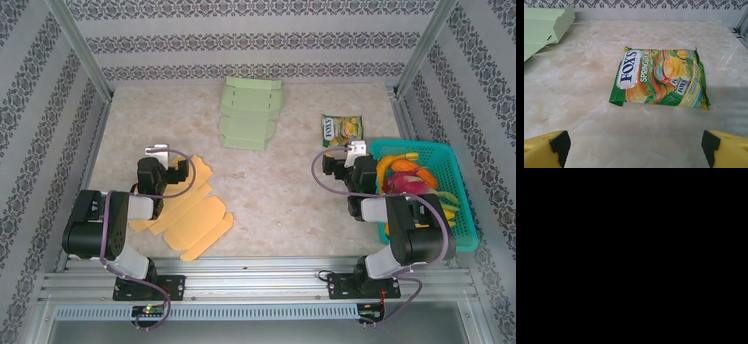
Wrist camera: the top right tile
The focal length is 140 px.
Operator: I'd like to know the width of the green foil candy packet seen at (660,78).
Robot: From the image, the width of the green foil candy packet seen at (660,78) is estimated at 5.6 inches.
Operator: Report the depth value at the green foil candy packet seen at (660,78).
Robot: Seen from the camera, the green foil candy packet seen at (660,78) lies at a depth of 8.3 inches.
